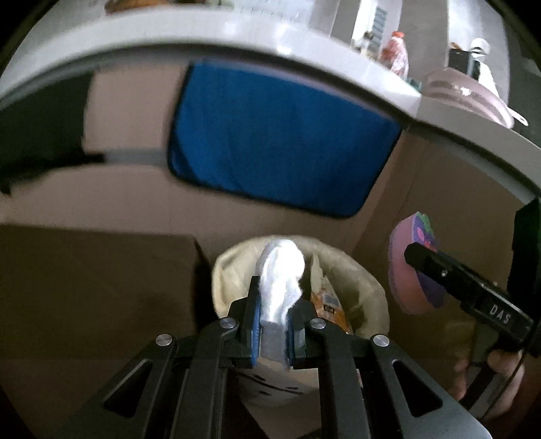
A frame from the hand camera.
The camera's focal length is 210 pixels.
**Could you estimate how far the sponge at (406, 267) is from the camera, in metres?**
It's about 0.151 metres away.

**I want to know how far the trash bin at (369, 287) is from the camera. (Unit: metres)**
Its depth is about 0.286 metres.

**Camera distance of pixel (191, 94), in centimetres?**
Around 21.2 centimetres.

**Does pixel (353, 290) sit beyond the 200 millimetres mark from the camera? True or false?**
true

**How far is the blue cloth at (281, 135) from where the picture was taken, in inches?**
The blue cloth at (281, 135) sits about 11.0 inches away.

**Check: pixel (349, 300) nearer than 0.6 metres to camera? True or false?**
true

